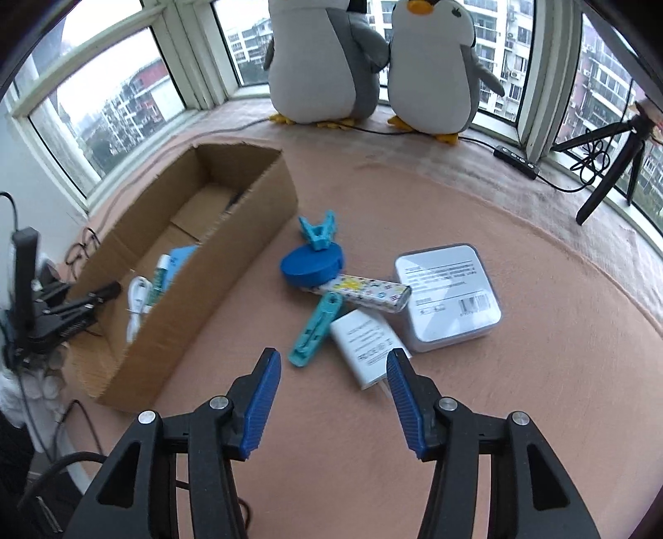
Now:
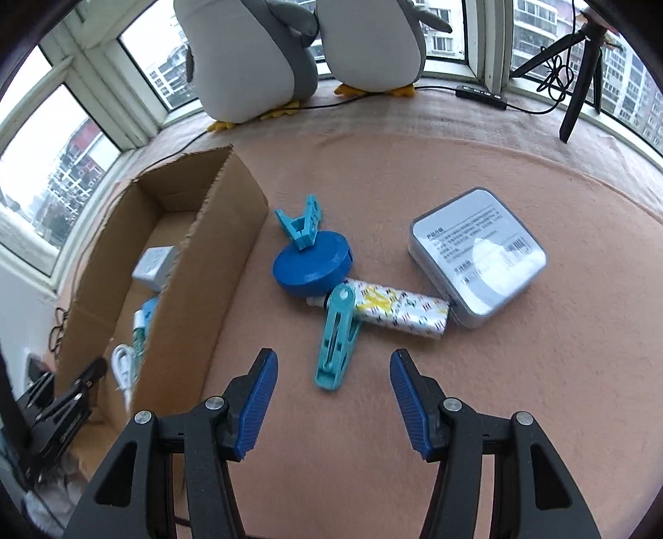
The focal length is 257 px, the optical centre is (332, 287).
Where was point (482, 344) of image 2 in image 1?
[424, 369]
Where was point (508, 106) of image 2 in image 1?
[537, 177]
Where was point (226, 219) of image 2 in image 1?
[260, 208]
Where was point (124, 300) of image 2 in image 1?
[154, 242]
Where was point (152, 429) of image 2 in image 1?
on the gripper
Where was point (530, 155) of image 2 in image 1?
[538, 227]
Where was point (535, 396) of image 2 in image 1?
hidden
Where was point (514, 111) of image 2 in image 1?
[541, 183]
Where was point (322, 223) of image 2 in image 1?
[335, 235]
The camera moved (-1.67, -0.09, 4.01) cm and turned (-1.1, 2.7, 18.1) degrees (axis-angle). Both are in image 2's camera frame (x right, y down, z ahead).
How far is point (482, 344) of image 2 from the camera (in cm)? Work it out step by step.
Same point in image 1: (424, 369)
Lens distortion: too large to triangulate
Estimated depth ≈ 12.7 cm
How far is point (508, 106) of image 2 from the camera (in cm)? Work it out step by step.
Same point in image 1: (537, 177)
Lens distortion: too large to triangulate
Estimated depth ≈ 20.6 cm
